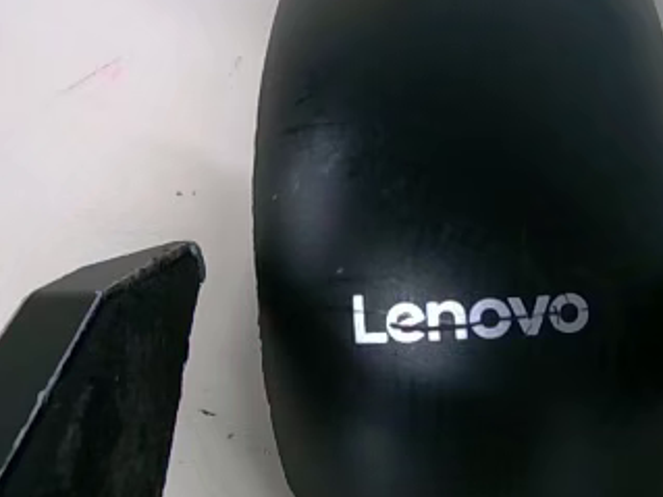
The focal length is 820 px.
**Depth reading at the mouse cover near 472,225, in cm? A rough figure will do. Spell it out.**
nine centimetres

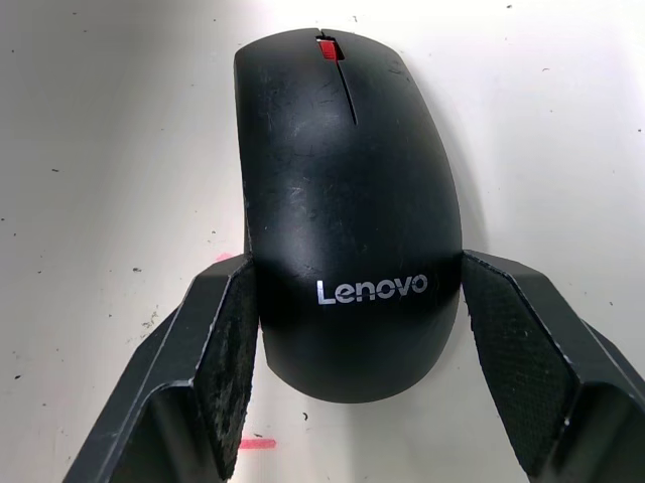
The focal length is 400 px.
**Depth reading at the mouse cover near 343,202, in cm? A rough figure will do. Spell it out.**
ten centimetres

